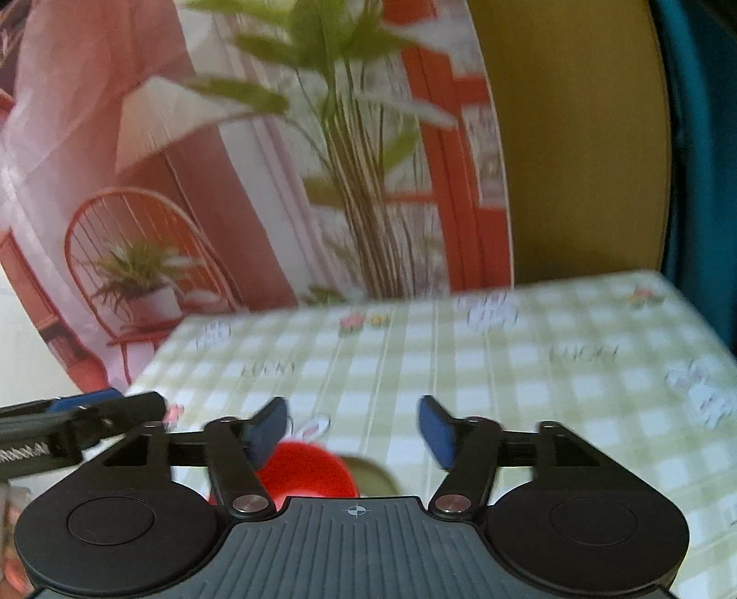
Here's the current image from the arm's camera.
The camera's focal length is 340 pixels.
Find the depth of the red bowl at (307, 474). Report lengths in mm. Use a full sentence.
The depth of the red bowl at (307, 474) is 247mm.
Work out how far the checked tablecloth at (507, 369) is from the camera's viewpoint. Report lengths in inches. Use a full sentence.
The checked tablecloth at (507, 369) sits 14.2in from the camera.
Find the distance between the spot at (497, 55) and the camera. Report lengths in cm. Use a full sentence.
The spot at (497, 55) appears at a camera distance of 34.3cm.
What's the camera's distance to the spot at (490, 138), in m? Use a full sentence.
The spot at (490, 138) appears at a camera distance of 0.398m.
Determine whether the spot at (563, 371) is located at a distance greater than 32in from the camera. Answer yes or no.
no
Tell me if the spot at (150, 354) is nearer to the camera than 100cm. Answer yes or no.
yes
